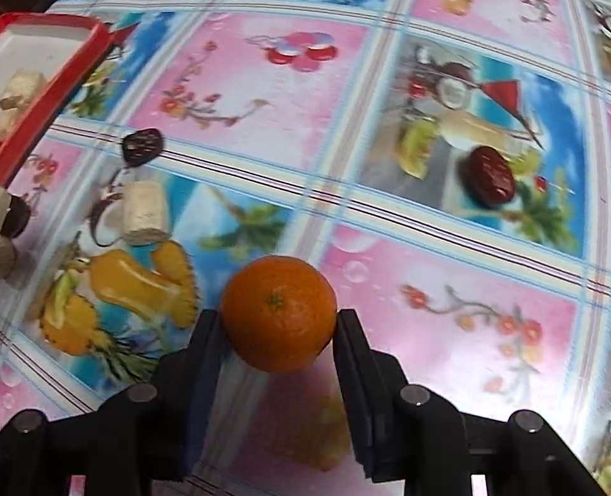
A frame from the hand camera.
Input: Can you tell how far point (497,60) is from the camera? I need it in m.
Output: approx. 0.205 m
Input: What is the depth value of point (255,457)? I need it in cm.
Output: approx. 14.3 cm
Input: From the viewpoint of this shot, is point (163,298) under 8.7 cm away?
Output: no
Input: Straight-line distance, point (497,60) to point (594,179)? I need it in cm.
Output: approx. 9.7 cm
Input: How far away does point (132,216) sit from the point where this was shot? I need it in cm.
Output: approx. 16.6 cm
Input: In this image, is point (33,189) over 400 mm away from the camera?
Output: no
